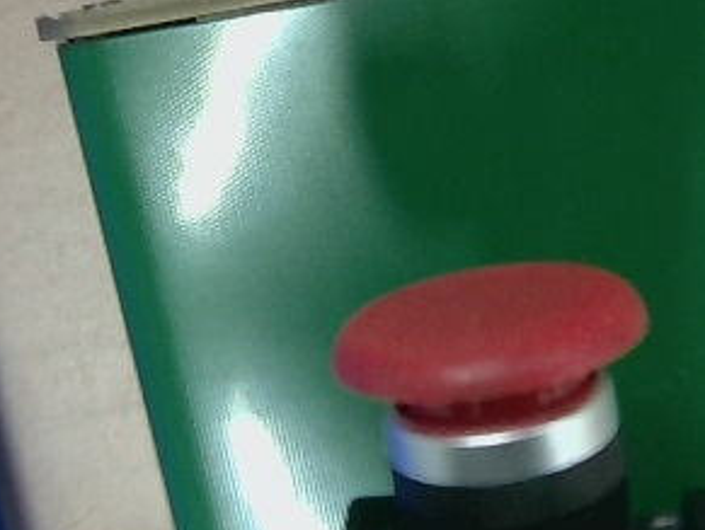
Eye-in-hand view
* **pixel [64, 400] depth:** 13.3 in
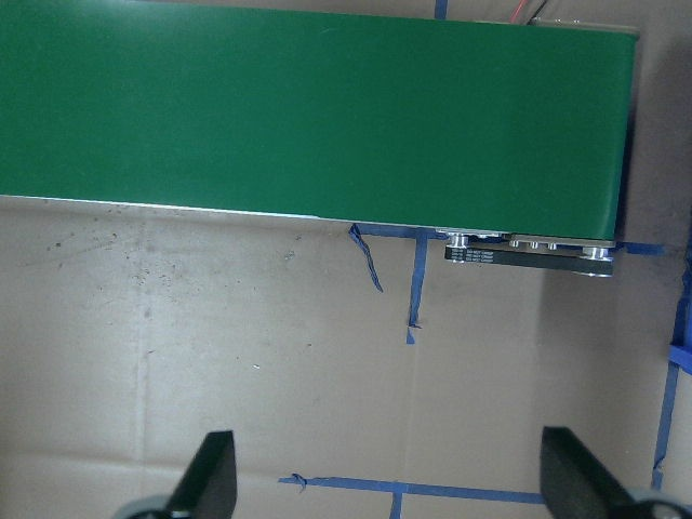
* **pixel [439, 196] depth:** 14.8 in
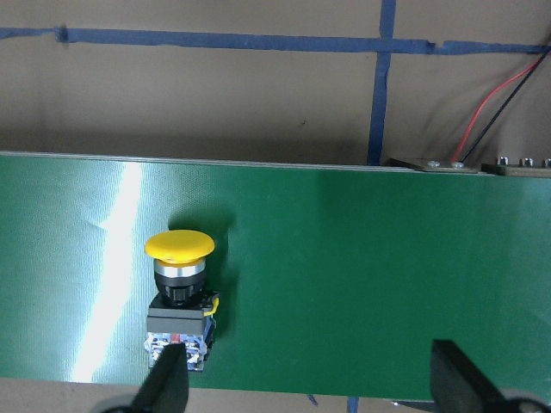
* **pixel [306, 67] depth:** 11.5 in
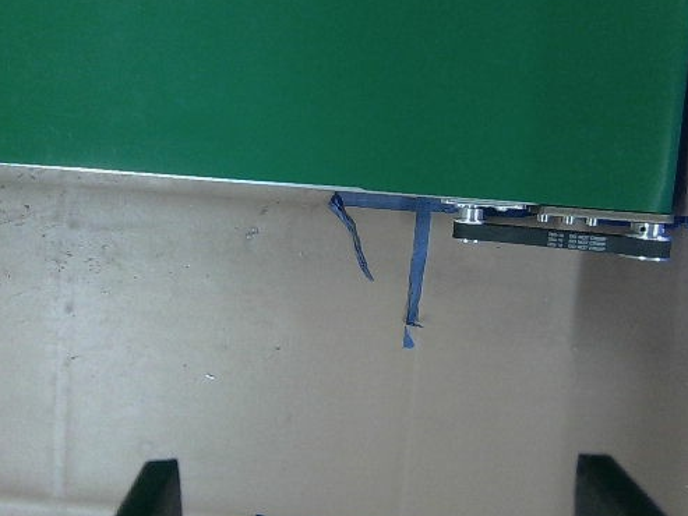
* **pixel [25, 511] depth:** 18.9 in
